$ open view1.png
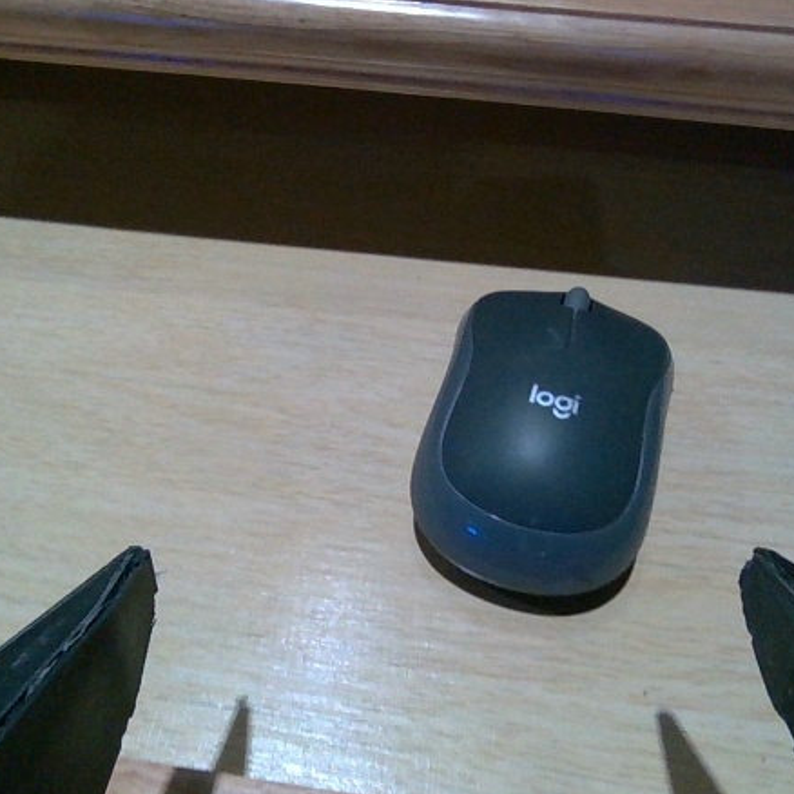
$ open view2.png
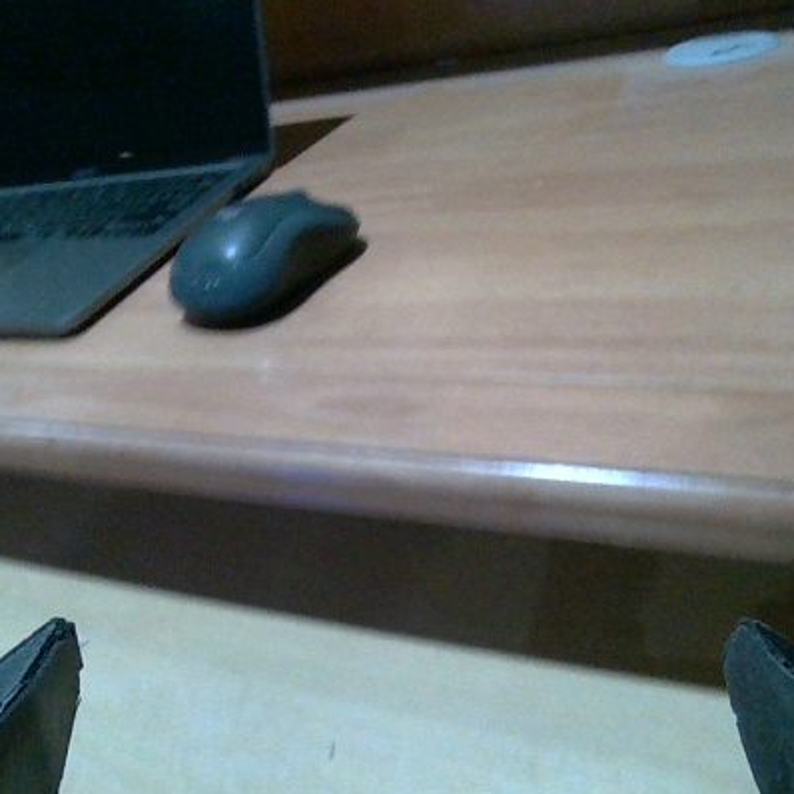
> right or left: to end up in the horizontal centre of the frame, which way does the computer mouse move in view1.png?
Left
